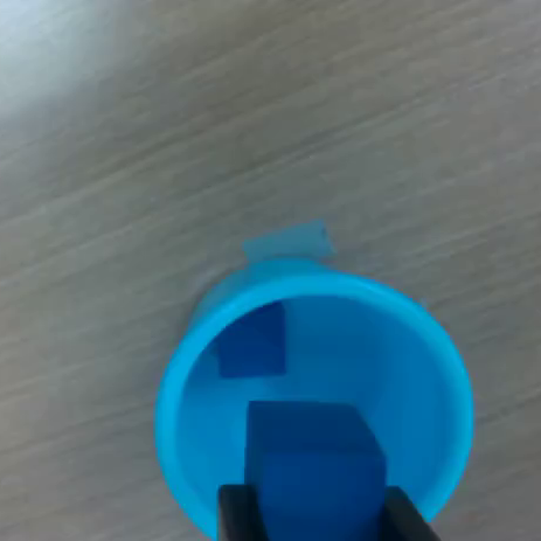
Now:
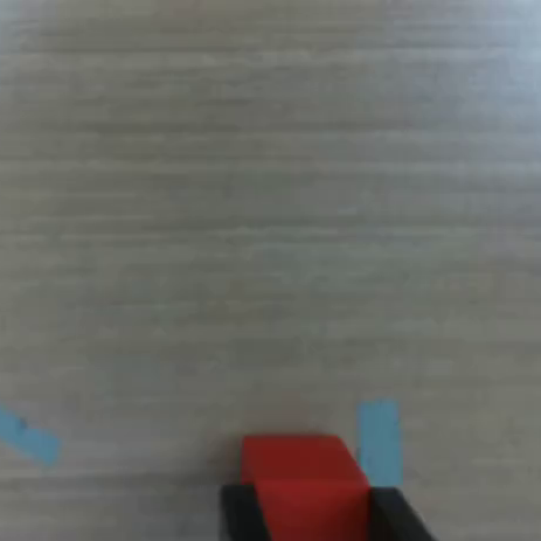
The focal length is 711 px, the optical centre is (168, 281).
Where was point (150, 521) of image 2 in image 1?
out of view
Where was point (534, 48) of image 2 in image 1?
out of view
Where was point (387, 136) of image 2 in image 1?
out of view
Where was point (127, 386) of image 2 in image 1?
out of view
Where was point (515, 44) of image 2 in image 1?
out of view
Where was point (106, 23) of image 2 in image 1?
out of view
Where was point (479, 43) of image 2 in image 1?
out of view
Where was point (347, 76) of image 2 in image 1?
out of view
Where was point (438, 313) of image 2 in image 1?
out of view
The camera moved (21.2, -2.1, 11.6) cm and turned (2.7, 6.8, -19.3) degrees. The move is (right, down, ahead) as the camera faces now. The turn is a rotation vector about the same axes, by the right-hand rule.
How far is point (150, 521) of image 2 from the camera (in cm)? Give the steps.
Same point in image 1: out of view, so can't triangulate
Estimated depth ~ 18.7 cm
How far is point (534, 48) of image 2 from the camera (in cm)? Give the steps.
Same point in image 1: out of view, so can't triangulate
Estimated depth ~ 16.8 cm
